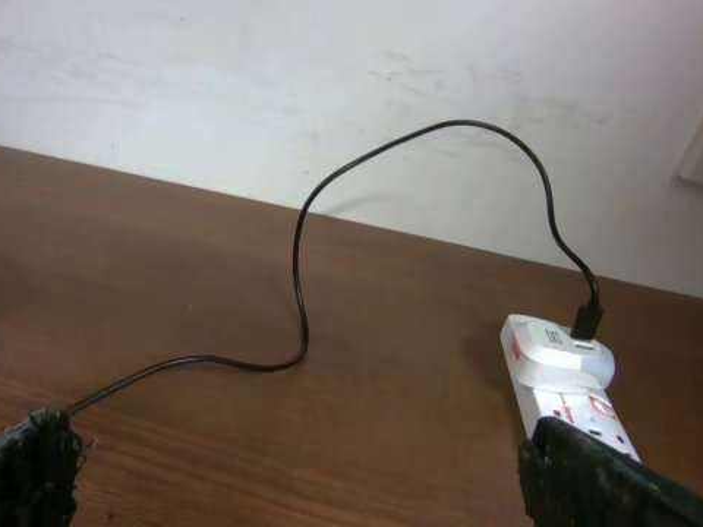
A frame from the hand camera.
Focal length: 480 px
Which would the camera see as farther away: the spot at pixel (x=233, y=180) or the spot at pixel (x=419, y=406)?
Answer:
the spot at pixel (x=233, y=180)
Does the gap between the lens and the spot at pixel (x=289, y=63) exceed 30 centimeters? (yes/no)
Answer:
yes
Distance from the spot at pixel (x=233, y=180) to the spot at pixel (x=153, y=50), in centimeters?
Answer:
about 18.5 centimeters
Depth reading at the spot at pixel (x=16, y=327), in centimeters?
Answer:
about 33.1 centimeters
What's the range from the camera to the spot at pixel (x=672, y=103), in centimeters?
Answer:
about 55.6 centimeters
